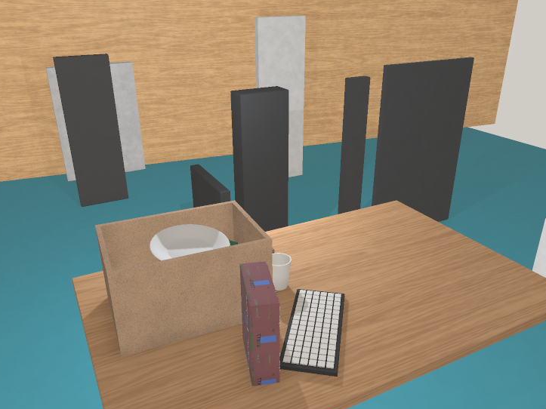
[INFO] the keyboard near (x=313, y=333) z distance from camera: 3.7 ft
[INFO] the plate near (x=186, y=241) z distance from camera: 4.1 ft
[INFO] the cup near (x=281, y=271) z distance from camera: 4.3 ft
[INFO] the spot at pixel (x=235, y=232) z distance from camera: 4.5 ft
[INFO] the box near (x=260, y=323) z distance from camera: 3.1 ft
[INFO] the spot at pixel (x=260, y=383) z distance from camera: 3.3 ft
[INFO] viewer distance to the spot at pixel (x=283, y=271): 4.3 ft
